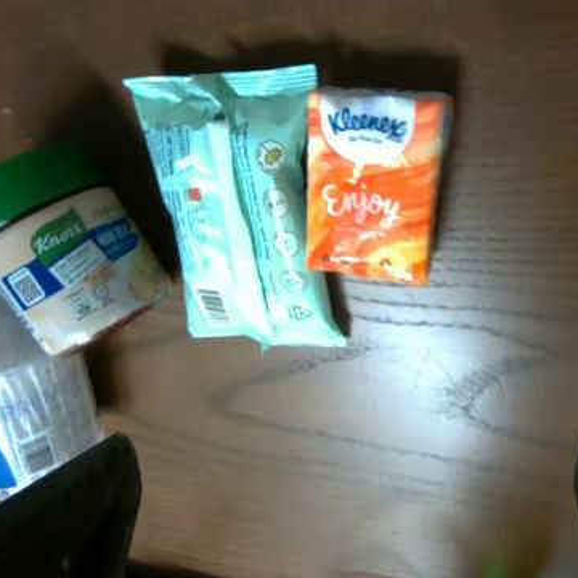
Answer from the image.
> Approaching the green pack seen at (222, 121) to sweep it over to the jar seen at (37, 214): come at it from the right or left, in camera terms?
right
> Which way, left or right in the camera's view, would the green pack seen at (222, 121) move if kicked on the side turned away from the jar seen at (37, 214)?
left
